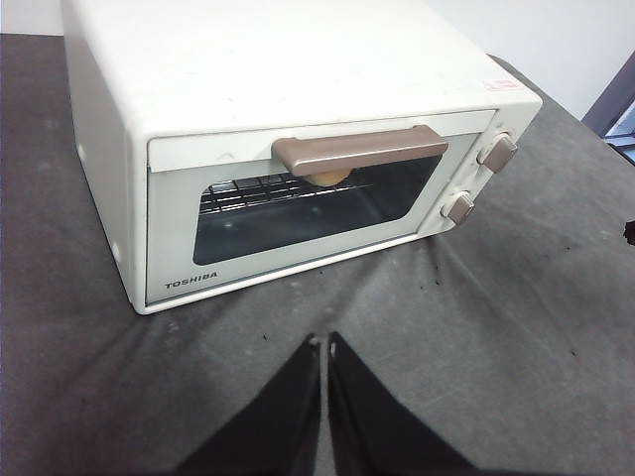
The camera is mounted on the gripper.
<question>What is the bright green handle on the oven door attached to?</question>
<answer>The handle on the oven door is brownish-beige, not bright green, and it is attached to the top of the door.</answer>
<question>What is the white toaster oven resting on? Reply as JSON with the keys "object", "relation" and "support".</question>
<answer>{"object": "white toaster oven", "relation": "on", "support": "dark surface"}</answer>
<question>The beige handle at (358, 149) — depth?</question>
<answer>Roughly 29.6 centimeters from the viewpoint.</answer>
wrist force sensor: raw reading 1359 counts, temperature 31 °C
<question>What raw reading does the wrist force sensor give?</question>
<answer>1359 counts</answer>
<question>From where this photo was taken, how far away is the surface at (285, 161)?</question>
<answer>Maybe 27.6 centimeters.</answer>
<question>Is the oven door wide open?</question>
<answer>No, it's closed.</answer>
